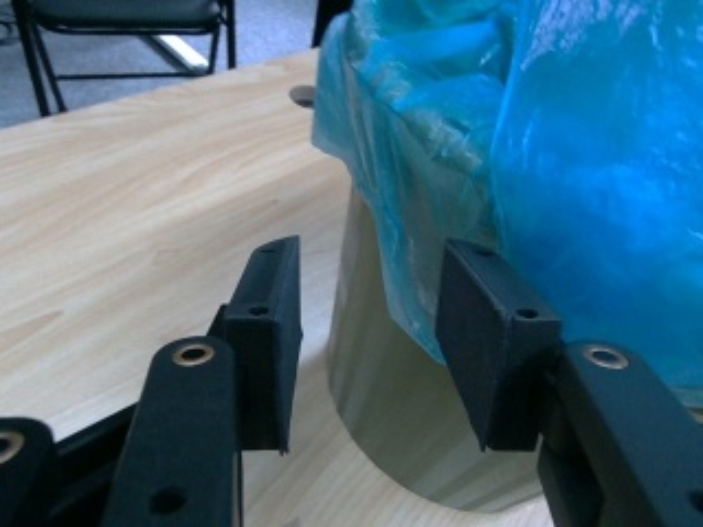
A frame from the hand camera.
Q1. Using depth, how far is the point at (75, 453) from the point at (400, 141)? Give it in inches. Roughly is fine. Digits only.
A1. 3

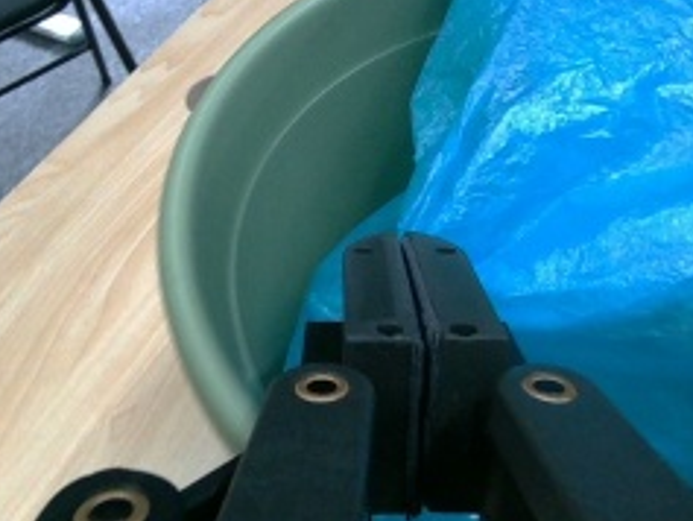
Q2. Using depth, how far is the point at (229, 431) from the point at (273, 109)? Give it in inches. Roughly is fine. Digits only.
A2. 5

